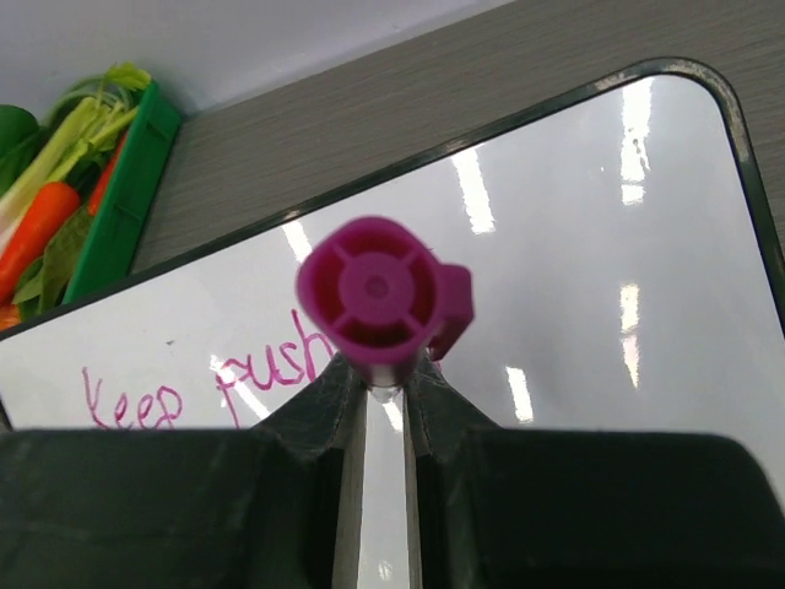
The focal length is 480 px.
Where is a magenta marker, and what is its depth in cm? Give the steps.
Location: (374, 288)
Endpoints: (334, 342), (432, 255)
Size in the image = sqrt((432 - 334)^2 + (342 - 255)^2) = 131 px
True size: about 1.7 cm
Depth = focal length * true size / size in the image = 480 * 1.7 / 131 = 6.2 cm
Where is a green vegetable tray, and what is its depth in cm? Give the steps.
Location: (118, 223)
Endpoints: (106, 192), (149, 208)
Size in the image = sqrt((149 - 106)^2 + (208 - 192)^2) = 46 px
True size: about 5.4 cm
Depth = focal length * true size / size in the image = 480 * 5.4 / 46 = 56.3 cm
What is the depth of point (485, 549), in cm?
3.3
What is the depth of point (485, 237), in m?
0.184
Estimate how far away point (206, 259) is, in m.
0.230
